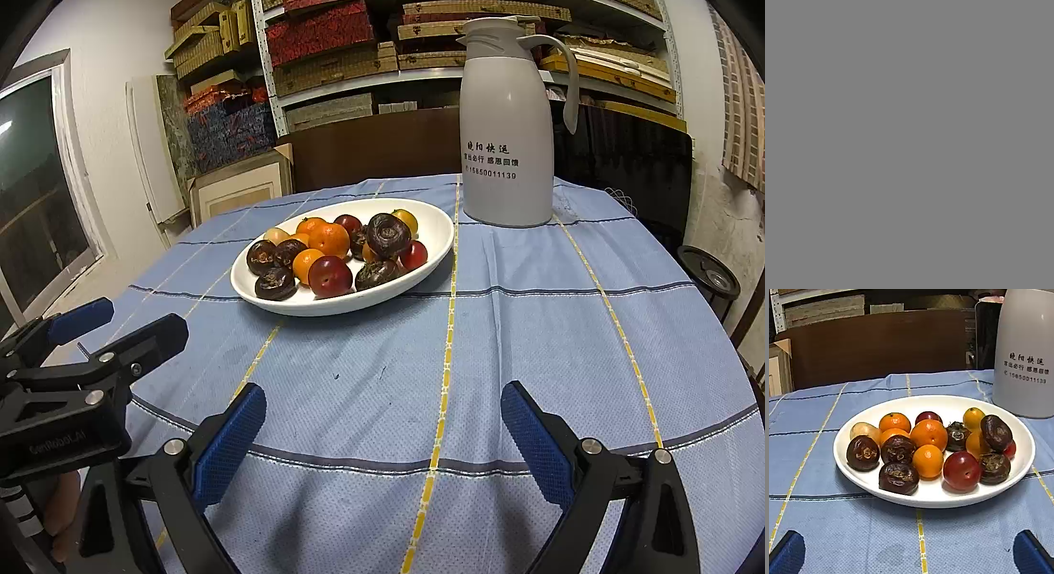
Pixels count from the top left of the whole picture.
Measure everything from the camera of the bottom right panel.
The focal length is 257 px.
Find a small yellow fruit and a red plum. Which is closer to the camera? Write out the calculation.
Small yellow fruit: at (973, 417), depth ≈ 35.3 cm
Red plum: at (961, 470), depth ≈ 25.4 cm
Depths: 25.4 < 35.3
Closer to the camera: red plum
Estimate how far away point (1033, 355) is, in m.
0.366
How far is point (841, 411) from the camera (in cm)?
48.4
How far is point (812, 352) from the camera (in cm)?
104.9
